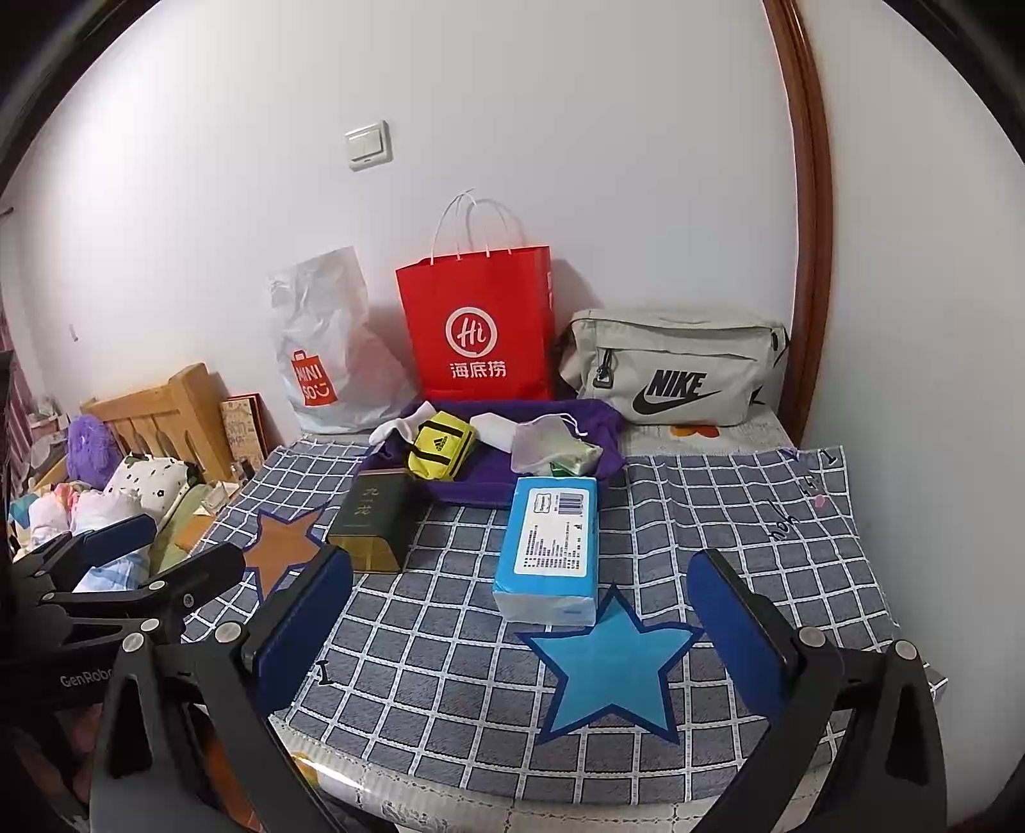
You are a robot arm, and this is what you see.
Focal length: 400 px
I'm curious how wide the tissue pack at (546, 577) is.
A) 4.1 cm
B) 8.9 cm
C) 6.0 cm
D) 2.8 cm
Answer: B)
Distance of the purple towel at (489, 490) from the lens?
A) 132.0 cm
B) 47.6 cm
C) 79.2 cm
D) 28.5 cm
Answer: B)
Could you estimate how far the wooden headboard at (183, 409) is from the camera?
A) 22.2 cm
B) 80.9 cm
C) 42.4 cm
D) 154.3 cm
Answer: B)
Give me the range from the camera to the tissue pack at (546, 577).
A) 47.3 cm
B) 32.8 cm
C) 22.8 cm
D) 15.8 cm
Answer: B)
